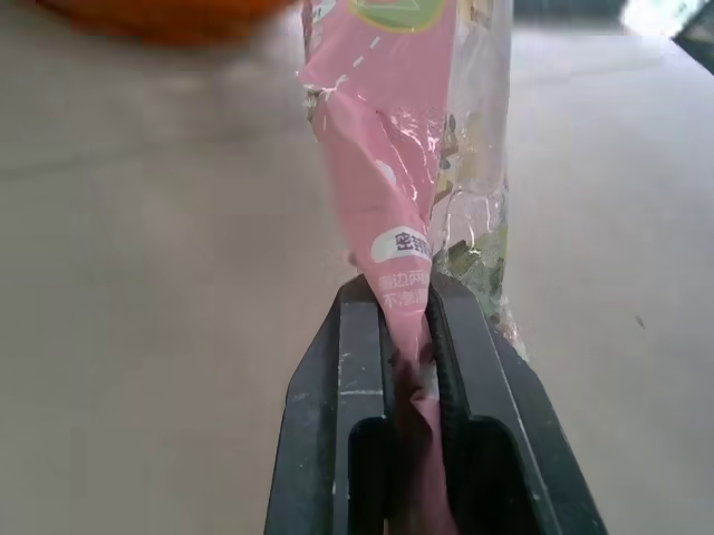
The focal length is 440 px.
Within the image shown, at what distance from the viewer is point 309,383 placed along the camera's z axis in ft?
0.200

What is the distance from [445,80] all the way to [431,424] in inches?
3.16

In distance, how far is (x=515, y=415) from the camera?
5.8cm

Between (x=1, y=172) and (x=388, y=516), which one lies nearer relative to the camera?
(x=388, y=516)

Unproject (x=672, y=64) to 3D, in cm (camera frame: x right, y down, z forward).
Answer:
(39.2, -25.6, 54.1)

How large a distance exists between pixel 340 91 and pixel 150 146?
12.7 centimetres

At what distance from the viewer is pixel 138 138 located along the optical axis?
191mm

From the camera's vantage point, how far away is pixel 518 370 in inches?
2.46

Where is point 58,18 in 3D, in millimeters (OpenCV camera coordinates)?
(-143, -120, 208)

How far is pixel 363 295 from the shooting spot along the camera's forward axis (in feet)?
0.246

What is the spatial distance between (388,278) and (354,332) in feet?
0.039

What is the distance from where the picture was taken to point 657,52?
1.786 feet

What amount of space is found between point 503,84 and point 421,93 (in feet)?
0.141

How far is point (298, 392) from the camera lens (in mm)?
60

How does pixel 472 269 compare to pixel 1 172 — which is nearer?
pixel 472 269

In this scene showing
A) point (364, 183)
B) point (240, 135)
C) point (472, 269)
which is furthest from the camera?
point (240, 135)

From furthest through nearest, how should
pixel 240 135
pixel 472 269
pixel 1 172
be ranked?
1. pixel 240 135
2. pixel 1 172
3. pixel 472 269

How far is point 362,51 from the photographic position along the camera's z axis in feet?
0.335

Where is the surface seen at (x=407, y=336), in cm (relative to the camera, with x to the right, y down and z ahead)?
(0.8, 1.1, 6.9)

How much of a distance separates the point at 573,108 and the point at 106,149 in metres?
0.355

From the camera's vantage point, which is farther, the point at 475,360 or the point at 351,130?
the point at 351,130

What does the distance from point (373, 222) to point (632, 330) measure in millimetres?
221

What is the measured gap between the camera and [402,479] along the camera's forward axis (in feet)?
0.214
